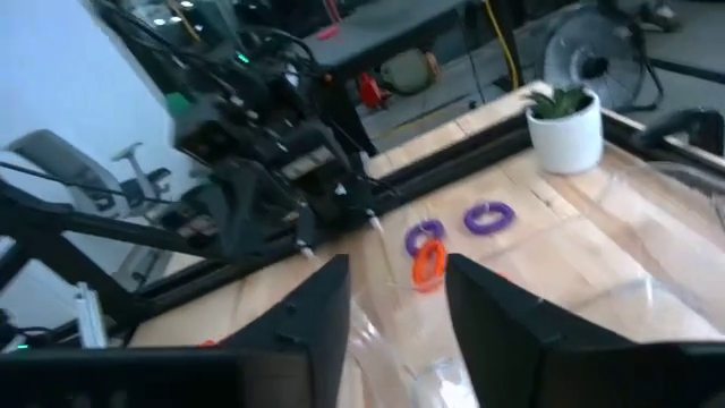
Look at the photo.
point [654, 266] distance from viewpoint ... 30.7 cm
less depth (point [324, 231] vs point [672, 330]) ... point [672, 330]
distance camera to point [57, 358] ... 3.4 cm
